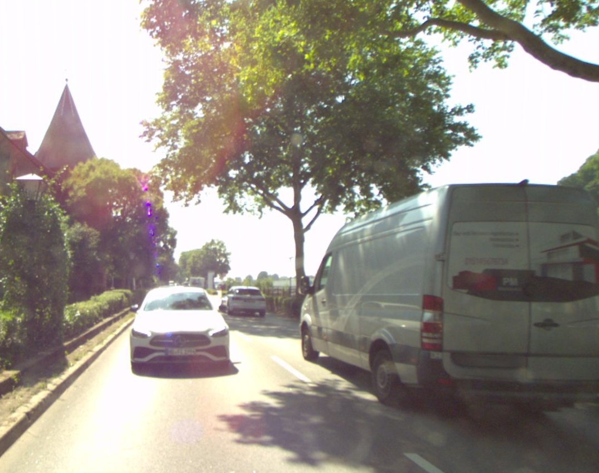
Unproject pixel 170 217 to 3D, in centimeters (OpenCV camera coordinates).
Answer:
(-981, -151, 3732)

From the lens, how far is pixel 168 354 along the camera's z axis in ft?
28.9

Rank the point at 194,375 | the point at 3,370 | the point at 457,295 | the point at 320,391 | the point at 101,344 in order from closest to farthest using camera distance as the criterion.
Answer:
the point at 457,295
the point at 3,370
the point at 320,391
the point at 194,375
the point at 101,344

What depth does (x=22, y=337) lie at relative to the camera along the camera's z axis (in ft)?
27.2

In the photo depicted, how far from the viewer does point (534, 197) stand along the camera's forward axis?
5.21 meters

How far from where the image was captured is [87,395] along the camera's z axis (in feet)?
22.8

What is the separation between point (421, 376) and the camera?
5745mm

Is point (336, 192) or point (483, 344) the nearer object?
point (483, 344)

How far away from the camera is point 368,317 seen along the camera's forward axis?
7.11 meters

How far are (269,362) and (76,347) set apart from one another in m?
4.14

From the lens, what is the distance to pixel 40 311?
8.45 m

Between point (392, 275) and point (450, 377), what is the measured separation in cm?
169

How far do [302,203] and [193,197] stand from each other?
6.68 m

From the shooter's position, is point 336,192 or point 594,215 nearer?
point 594,215

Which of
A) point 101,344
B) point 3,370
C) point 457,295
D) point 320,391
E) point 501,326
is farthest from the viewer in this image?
point 101,344

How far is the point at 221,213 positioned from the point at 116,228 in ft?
33.2

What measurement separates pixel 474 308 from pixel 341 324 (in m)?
3.42

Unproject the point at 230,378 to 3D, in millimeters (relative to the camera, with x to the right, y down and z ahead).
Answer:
(-1241, 2459, 8642)

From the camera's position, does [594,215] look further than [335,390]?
No

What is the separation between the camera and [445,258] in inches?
218

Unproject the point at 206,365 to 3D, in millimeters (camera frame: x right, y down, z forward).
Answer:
(-1879, 2547, 9794)

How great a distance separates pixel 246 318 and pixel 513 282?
20416 mm

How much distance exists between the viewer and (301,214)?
1297 inches
